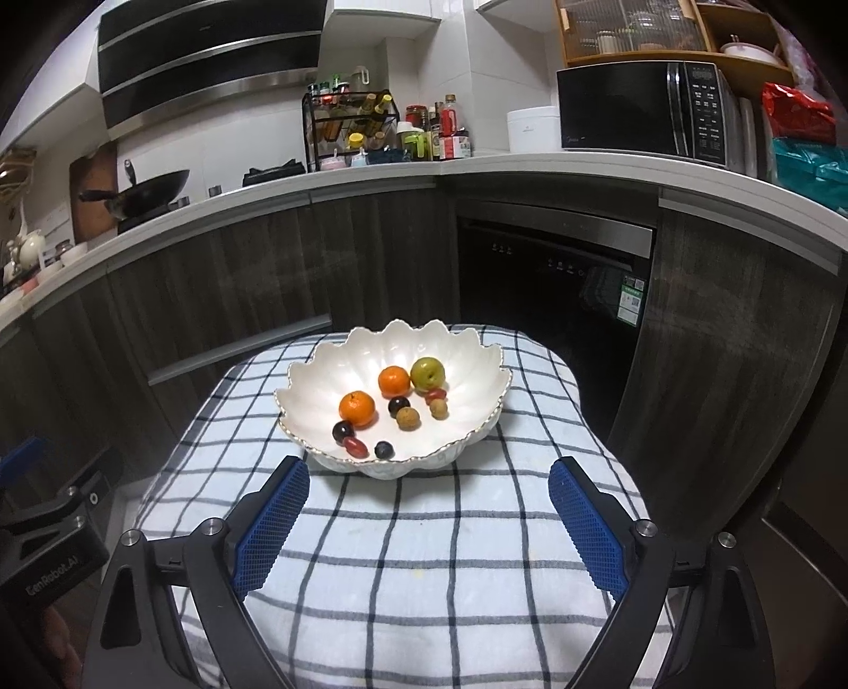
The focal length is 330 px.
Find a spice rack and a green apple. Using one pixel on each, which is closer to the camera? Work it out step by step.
Spice rack: pixel (319, 125), depth: about 89.1 cm
Green apple: pixel (428, 371), depth: about 42.2 cm
Compare the depths: 42.2 < 89.1
Closer: green apple
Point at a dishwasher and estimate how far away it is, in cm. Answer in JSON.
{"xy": [563, 278], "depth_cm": 60.9}
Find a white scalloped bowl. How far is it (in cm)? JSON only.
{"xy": [478, 376], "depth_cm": 42.7}
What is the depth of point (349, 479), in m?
0.33
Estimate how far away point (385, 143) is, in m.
1.01
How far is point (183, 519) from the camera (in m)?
0.26
